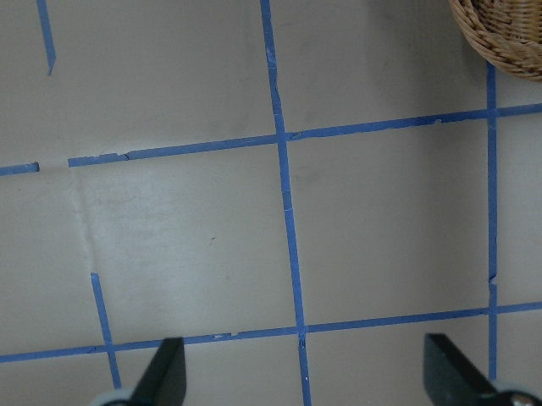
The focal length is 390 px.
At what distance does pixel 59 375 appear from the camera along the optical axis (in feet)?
1.67

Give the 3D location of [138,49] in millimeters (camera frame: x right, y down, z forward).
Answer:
(-147, -168, 430)

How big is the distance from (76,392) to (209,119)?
0.40m

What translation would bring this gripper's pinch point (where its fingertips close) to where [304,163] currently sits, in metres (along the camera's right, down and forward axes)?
(0.024, -0.103, 0.290)

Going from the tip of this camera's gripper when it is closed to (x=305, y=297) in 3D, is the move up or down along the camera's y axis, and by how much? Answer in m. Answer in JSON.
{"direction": "down", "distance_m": 0.058}

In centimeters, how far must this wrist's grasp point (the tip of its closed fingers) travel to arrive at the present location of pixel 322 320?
34.3

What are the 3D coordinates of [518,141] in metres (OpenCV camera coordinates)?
(0.276, -0.069, 0.441)

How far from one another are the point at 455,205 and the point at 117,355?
45.5 centimetres

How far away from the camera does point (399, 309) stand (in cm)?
48.3

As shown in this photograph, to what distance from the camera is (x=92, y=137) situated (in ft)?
1.47

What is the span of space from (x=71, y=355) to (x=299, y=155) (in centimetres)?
38.7

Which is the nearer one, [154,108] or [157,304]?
[154,108]

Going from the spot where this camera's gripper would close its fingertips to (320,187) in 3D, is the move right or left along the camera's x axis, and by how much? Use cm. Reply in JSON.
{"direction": "right", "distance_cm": 4.3}

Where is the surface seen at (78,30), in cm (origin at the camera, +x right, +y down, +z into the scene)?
(-21.2, -18.9, 42.7)

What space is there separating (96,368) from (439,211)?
1.540 feet

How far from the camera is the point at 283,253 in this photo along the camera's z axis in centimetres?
47.2

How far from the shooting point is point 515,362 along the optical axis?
49.5 centimetres

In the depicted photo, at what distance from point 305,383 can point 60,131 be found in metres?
0.43

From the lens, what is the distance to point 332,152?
447 mm

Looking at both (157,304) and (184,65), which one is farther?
(157,304)

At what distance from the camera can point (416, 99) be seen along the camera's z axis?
1.424ft

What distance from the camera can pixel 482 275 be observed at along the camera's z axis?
18.62 inches

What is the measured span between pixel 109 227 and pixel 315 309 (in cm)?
26.7

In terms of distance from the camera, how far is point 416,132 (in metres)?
0.44

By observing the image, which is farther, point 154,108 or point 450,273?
point 450,273
